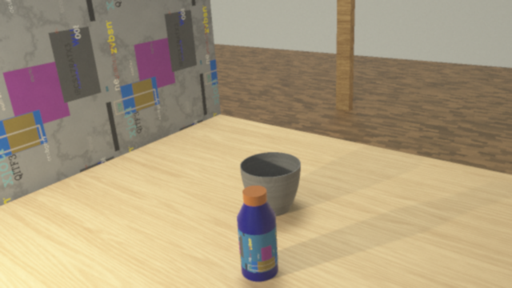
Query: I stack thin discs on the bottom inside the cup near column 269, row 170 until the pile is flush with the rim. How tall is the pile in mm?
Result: 76 mm.
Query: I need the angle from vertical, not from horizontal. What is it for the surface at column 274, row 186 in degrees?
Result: 6°.
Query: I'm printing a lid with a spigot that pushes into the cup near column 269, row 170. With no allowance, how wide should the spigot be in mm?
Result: 95 mm.
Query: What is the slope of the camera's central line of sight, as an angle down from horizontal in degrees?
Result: 22°.
